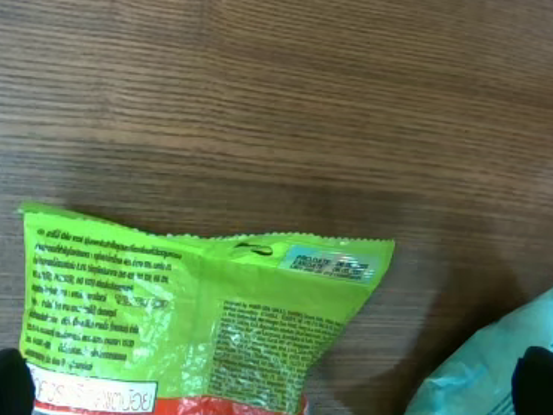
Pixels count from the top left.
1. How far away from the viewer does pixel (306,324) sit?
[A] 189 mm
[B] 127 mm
[A]
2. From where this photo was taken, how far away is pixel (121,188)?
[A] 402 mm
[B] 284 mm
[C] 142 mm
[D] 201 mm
[D]
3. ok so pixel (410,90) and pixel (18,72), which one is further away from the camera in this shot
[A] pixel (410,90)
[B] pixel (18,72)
[A]
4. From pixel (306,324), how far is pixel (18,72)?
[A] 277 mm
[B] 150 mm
[B]
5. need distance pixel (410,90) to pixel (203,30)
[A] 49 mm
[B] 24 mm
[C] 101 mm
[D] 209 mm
[C]
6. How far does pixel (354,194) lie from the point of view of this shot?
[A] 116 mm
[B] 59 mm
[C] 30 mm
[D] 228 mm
[D]
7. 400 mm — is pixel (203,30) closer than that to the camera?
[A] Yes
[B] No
[A]
